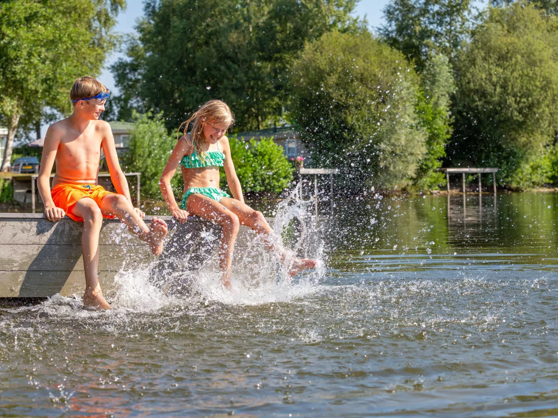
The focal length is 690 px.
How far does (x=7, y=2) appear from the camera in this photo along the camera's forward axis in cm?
3118

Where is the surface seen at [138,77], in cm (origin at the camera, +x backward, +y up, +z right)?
(-6198, 1182, -1260)

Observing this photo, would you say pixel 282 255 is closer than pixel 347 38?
Yes

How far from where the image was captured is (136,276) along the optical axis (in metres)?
5.95

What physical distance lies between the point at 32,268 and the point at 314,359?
9.65 ft

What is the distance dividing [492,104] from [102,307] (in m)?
34.3

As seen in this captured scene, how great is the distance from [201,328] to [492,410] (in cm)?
225

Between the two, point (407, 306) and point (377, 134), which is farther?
point (377, 134)

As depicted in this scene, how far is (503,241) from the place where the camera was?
10.8 metres

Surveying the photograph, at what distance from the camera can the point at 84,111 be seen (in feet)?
18.9

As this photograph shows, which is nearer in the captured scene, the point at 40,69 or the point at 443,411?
the point at 443,411

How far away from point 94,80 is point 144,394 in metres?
3.14

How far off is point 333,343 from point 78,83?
3.07 metres

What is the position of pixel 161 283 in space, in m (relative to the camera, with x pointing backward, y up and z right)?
(-5.99, -0.65, -1.02)

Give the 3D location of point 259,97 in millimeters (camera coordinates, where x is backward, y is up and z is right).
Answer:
(-50732, 8164, -1406)

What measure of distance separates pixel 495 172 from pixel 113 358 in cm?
3520

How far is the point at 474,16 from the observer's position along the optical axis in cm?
4599

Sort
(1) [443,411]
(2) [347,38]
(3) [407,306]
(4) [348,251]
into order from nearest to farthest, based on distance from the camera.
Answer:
(1) [443,411] → (3) [407,306] → (4) [348,251] → (2) [347,38]

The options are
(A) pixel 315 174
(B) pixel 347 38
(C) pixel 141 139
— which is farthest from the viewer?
(B) pixel 347 38

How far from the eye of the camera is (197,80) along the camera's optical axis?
50738 millimetres

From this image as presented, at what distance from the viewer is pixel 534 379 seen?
3620 mm

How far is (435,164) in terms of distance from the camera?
34343 mm

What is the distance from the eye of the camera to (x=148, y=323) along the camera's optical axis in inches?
199
